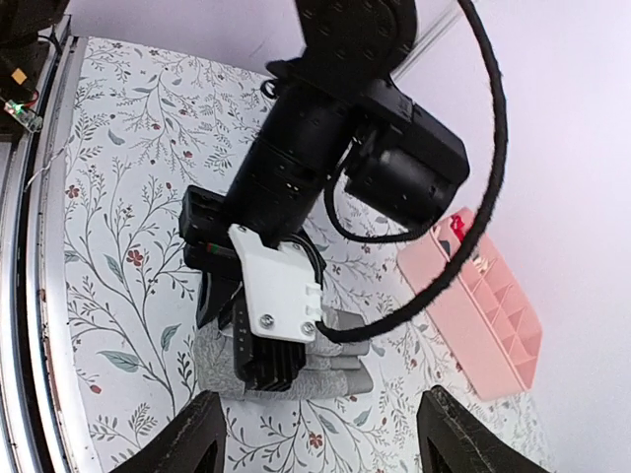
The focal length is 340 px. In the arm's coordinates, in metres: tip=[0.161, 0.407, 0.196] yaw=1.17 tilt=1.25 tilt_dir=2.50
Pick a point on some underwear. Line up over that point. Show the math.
Underwear: pixel (330, 381)
Where the gripper would land: (177, 439)
Error right in the picture ~ 0.127 m
Error up in the picture ~ 0.069 m
Picture right, in the arm's axes = (cos(yaw), sin(yaw)) = (cos(1.17), sin(1.17)) = (0.390, 0.921)
Picture up, in the arm's axes = (-sin(yaw), cos(yaw)) = (-0.921, 0.390)
Move = error right * picture right + error up * picture up = 0.127 * (0.390, 0.921) + 0.069 * (-0.921, 0.390) = (-0.014, 0.144) m
Target = tip + move = (0.161, 0.407) + (-0.014, 0.144) = (0.147, 0.551) m
Length of the move = sqrt((-0.014)**2 + 0.144**2) = 0.145 m
Already lined up (within 0.02 m)? 0.145 >= 0.02, so no
